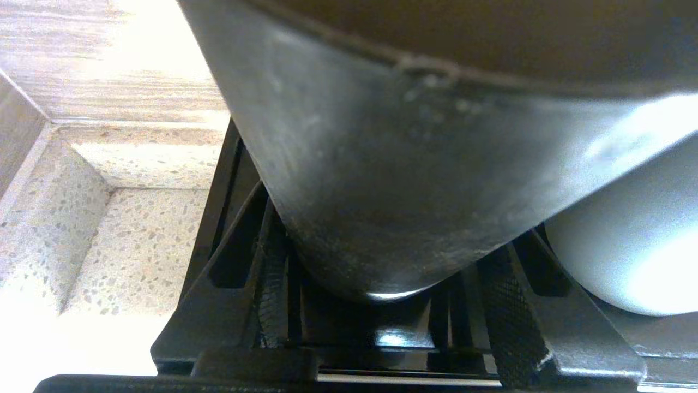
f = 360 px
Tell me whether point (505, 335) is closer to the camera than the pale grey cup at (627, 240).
Yes.
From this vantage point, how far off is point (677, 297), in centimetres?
10.9 centimetres.
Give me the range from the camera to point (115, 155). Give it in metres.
0.196 metres.
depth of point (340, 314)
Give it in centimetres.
12.8 centimetres.
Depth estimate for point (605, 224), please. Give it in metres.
0.111 metres.
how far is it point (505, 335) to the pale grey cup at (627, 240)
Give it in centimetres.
6.4 centimetres.
